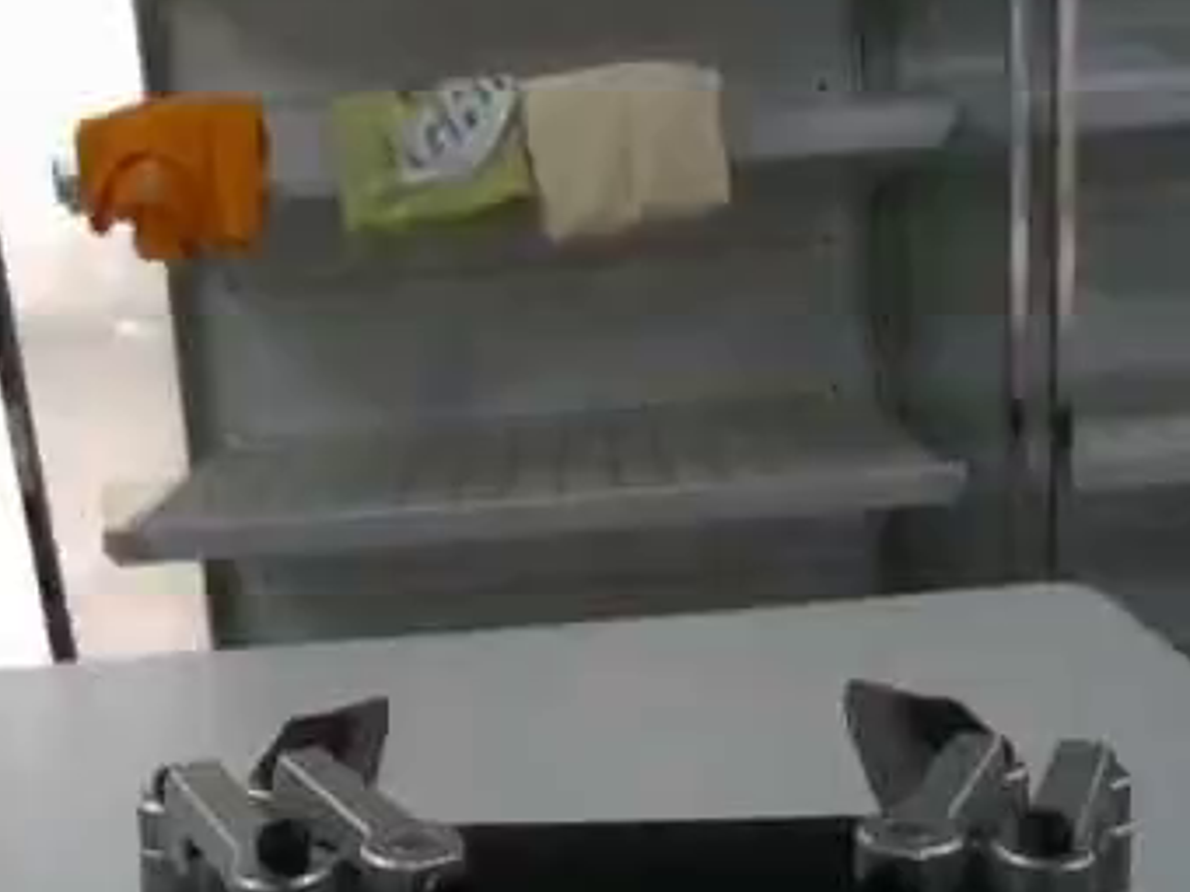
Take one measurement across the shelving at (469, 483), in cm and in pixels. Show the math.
Real span ≈ 88.0 cm
Edges: (135, 512), (927, 445)
Span in the image = √((927 - 135)² + (512 - 445)²) = 795 px
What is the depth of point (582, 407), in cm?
154.7
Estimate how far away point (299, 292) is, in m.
1.503
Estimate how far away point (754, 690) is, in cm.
55.3
